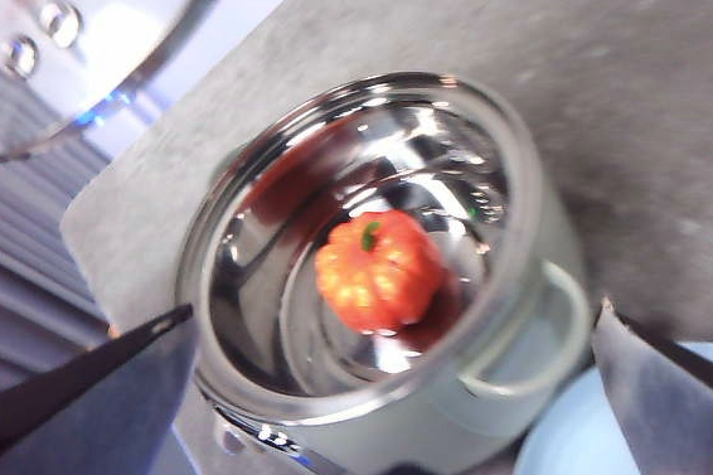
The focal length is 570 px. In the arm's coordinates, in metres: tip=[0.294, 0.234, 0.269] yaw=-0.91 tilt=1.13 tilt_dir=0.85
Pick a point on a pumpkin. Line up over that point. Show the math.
Pumpkin: pixel (379, 272)
Going straight down, the gripper lands: below the picture
Error right in the picture ≈ -0.070 m
Error up in the picture ≈ 0.130 m
Picture right, in the arm's axes = (cos(yaw), sin(yaw)) = (cos(-0.91), sin(-0.91)) = (0.614, -0.790)
Picture up, in the arm's axes = (-sin(yaw), cos(yaw)) = (0.790, 0.614)
Move = error right × picture right + error up × picture up = -0.070 × (0.614, -0.790) + 0.130 × (0.790, 0.614) = (0.060, 0.135) m
Goal = tip + move = (0.294, 0.234) + (0.060, 0.135) = (0.354, 0.369) m
Distance to move = √(0.060² + 0.135²) = 0.148 m
Lined up before the move (within 0.02 m)? 0.148 ≥ 0.02, so no
